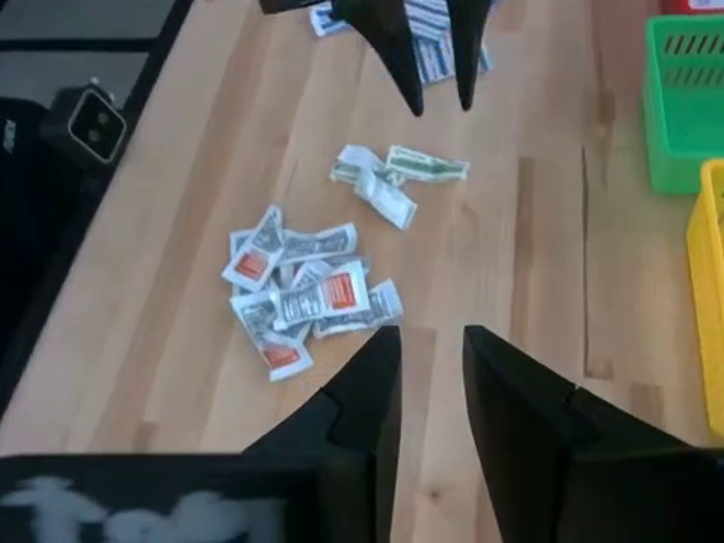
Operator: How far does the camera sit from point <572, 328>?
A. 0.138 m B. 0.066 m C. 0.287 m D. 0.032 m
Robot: C
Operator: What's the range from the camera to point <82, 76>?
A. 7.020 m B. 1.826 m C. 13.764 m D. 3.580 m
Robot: B
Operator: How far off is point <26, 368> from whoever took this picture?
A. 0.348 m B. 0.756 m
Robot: A
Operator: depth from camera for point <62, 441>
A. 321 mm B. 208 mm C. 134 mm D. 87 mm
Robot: A
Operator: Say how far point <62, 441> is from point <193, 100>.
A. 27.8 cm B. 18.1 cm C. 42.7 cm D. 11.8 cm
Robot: A
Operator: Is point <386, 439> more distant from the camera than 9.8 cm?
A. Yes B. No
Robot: B
